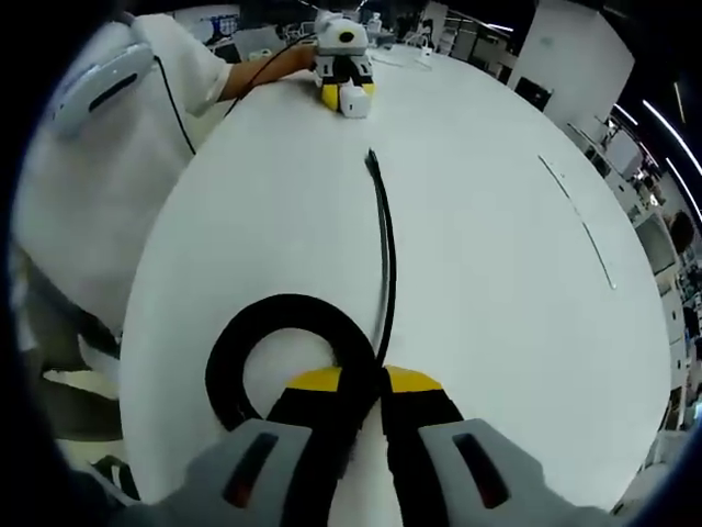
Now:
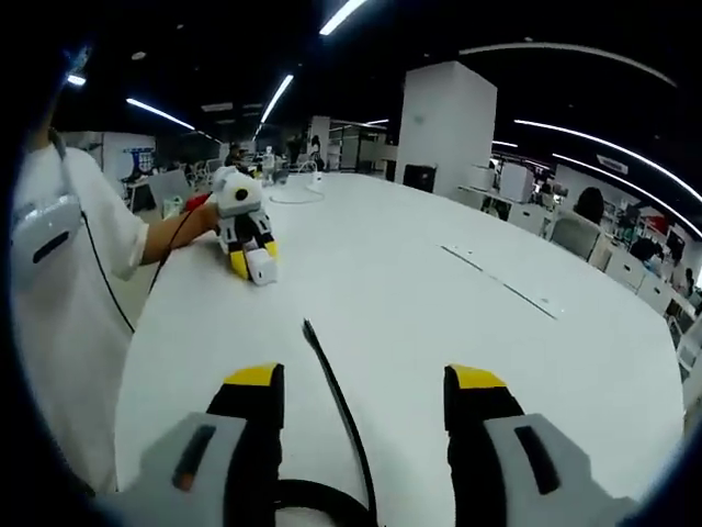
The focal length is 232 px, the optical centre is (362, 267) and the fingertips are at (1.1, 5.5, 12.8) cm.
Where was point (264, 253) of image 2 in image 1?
[360, 90]
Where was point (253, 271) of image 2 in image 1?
[344, 104]
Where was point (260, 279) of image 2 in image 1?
[350, 111]
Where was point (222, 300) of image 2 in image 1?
[304, 124]
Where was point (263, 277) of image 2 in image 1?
[354, 110]
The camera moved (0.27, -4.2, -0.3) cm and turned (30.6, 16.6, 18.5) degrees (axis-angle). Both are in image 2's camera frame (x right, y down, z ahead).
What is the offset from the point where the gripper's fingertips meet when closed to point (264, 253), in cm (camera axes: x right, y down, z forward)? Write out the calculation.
In image 1: (360, 90)
Lens distortion: too large to triangulate
Depth: about 31.9 cm
Right of the camera: about -14.4 cm
Down from the camera: about -2.1 cm
From the fingertips = (right, down, depth) - fingertips = (-14.4, -2.1, 31.9) - (1.1, 5.5, 12.8) = (-15.5, -7.6, 19.1) cm
Would closing now pinch that exact spot? no
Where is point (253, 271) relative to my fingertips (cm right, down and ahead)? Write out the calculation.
In image 1: (344, 104)
Lens distortion: too large to triangulate
Depth: about 30.1 cm
Right of the camera: about -15.3 cm
Down from the camera: about 0.6 cm
From the fingertips = (right, down, depth) - fingertips = (-15.3, 0.6, 30.1) - (1.1, 5.5, 12.8) = (-16.4, -4.9, 17.3) cm
Would closing now pinch that exact spot? no
